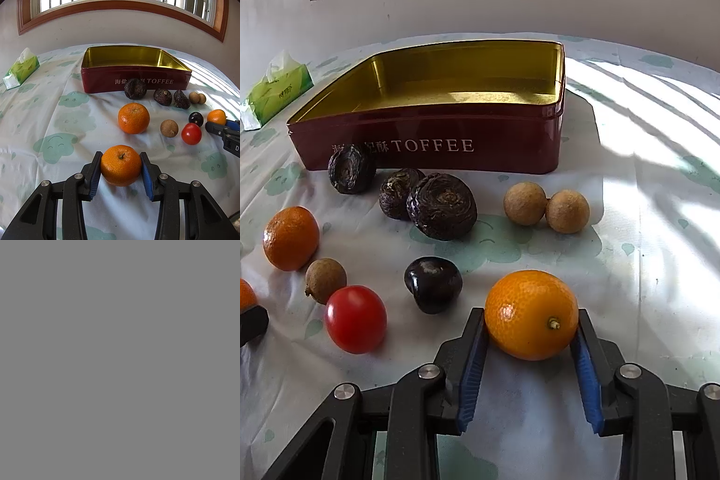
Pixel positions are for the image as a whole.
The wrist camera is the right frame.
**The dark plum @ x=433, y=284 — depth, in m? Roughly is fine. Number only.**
0.12

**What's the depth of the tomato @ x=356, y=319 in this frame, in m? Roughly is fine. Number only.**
0.11

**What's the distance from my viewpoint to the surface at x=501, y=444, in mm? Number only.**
95

